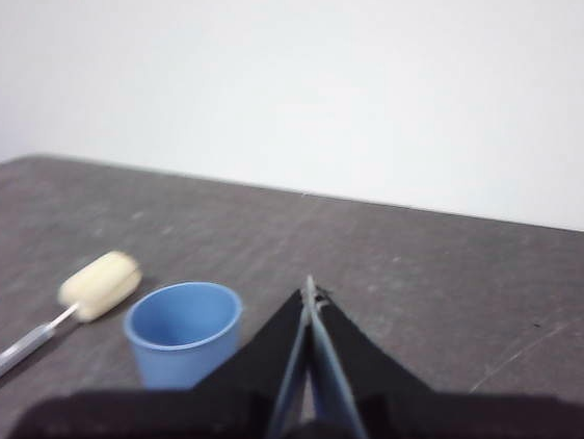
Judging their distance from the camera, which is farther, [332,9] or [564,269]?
[332,9]

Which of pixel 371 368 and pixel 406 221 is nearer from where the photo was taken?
pixel 371 368

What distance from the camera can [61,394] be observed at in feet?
1.34

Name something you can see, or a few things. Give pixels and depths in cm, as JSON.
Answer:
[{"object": "cup", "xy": [182, 332], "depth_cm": 38.1}, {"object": "brush", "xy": [104, 286], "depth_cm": 51.2}]

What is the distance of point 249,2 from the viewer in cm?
72.9

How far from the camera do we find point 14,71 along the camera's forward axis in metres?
0.94

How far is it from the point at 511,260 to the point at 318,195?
339mm

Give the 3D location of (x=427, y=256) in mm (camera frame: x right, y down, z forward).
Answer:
(187, 51, 639)

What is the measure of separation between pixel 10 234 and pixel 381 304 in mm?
534

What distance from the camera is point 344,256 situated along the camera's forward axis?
2.103ft

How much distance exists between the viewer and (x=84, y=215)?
29.40 inches

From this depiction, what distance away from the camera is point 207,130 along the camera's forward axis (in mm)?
850

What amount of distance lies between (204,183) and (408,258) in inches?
16.59

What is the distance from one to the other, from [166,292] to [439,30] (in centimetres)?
52.7

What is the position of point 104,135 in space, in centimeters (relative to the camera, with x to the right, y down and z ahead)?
(-36.6, -16.4, 93.2)

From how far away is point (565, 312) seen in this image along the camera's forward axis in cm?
52.4

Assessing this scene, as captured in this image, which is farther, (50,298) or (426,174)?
(426,174)

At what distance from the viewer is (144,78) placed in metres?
0.85
